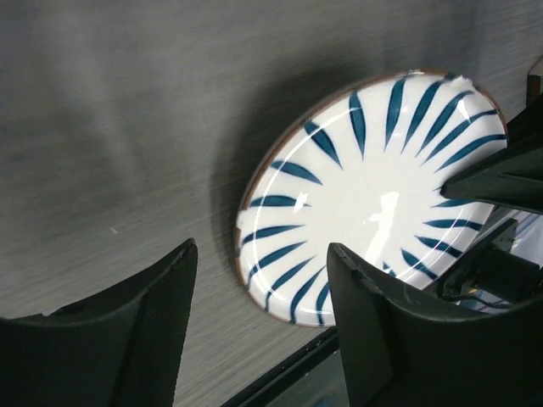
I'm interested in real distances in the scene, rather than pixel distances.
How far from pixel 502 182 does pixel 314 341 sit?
0.666ft

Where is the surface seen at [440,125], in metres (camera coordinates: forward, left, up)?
(0.209, -0.106, 0.050)

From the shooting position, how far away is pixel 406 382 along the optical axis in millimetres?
69

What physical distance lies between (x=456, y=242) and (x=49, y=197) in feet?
0.938

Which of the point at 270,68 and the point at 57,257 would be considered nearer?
the point at 57,257

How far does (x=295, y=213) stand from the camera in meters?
0.208

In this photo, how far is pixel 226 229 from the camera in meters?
0.205

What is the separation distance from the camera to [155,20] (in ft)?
0.474

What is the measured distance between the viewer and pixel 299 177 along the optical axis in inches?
7.55

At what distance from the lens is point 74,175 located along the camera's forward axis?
0.146m

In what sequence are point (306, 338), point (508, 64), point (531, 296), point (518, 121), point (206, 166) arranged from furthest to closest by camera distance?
point (531, 296) → point (508, 64) → point (306, 338) → point (518, 121) → point (206, 166)

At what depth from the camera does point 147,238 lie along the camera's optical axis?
6.95 inches

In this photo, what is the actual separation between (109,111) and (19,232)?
0.065 meters

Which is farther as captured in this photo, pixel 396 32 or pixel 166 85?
pixel 396 32

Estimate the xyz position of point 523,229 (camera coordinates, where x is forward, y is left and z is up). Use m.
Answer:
(0.548, -0.419, -0.040)

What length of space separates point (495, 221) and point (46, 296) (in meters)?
0.528

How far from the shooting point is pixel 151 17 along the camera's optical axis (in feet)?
0.469

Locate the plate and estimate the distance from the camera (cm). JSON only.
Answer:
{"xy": [366, 187], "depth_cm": 22.8}
